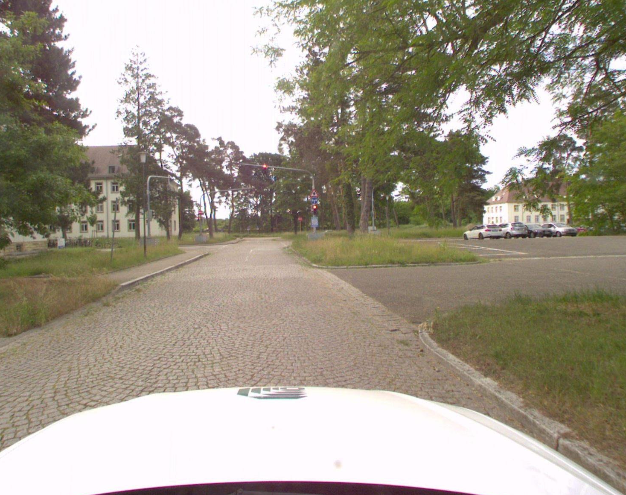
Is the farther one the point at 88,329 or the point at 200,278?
the point at 200,278

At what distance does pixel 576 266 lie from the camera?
14.7 metres

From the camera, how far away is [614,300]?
23.2ft

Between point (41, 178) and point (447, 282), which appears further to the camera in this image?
point (447, 282)

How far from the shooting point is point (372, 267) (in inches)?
649

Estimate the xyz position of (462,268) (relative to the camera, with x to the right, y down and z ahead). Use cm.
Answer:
(492, 68, 1471)

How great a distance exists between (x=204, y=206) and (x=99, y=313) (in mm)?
51994

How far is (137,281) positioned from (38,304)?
4.94 m

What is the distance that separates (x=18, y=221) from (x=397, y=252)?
14.1 meters

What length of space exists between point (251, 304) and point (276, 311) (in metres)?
0.89

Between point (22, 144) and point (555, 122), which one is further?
point (22, 144)

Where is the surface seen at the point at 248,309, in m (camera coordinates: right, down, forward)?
(-1.27, 1.15, 7.86)

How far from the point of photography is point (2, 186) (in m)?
7.82

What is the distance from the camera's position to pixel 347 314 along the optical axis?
25.2 feet

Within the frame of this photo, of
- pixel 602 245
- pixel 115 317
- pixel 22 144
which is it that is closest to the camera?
pixel 115 317

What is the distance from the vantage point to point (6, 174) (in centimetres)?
846

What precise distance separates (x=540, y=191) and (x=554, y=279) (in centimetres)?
516

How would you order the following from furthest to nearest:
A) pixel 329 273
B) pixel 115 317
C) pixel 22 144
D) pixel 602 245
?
pixel 602 245, pixel 329 273, pixel 22 144, pixel 115 317

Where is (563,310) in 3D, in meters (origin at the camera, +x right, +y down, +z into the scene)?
(3.53, 0.88, 6.47)

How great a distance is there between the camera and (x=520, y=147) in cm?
728

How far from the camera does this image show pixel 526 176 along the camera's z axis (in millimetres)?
7634

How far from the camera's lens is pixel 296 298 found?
9179 mm

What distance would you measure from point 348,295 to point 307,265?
8801mm
